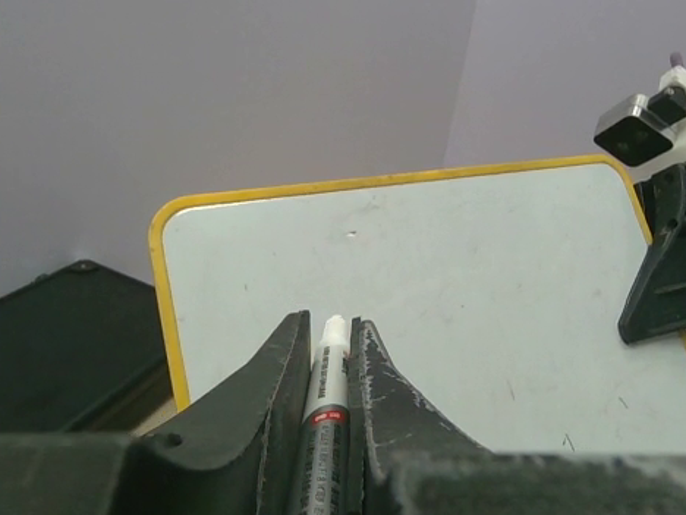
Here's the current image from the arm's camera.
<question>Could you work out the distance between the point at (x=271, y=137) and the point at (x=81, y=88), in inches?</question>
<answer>9.9 inches</answer>
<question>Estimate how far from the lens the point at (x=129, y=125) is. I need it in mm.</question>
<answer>658 millimetres</answer>
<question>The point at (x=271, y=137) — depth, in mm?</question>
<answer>780 millimetres</answer>
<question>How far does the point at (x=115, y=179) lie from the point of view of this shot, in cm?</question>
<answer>67.6 centimetres</answer>
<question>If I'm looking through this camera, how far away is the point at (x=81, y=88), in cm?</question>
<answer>61.0 centimetres</answer>
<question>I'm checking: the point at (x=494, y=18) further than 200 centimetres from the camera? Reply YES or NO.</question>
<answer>NO</answer>
